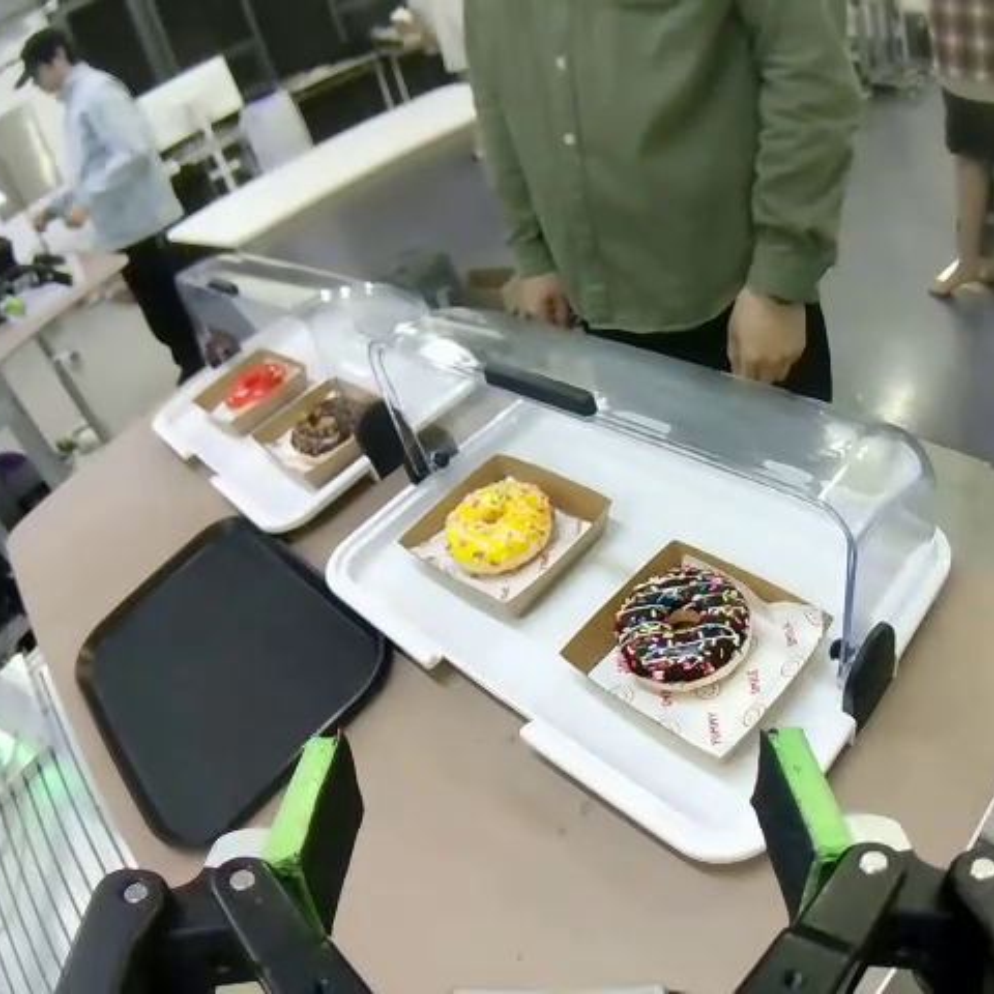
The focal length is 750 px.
width across the yellow donut at (500, 527)	9.2 cm
depth to the yellow donut at (500, 527)	60.5 cm
the dark sprinkled donut at (682, 622) grasp width	9.0 cm
the dark sprinkled donut at (682, 622) range from camera	50.1 cm
